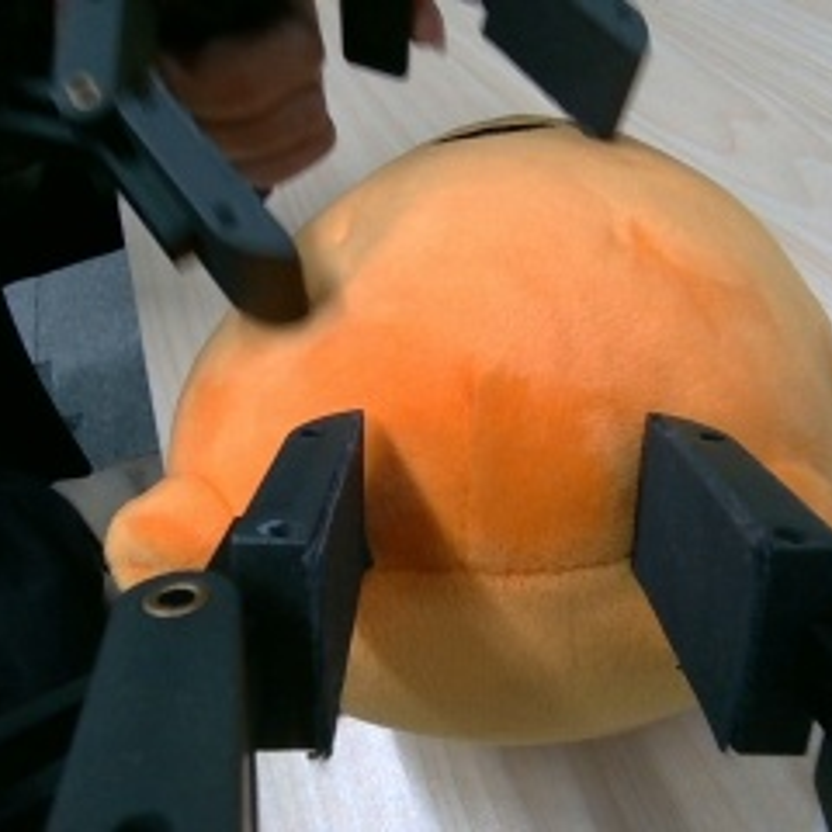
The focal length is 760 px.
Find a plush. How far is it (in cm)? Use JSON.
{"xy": [556, 289], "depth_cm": 11.9}
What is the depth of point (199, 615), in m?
0.06
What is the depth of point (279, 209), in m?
0.34
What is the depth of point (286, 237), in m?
0.11
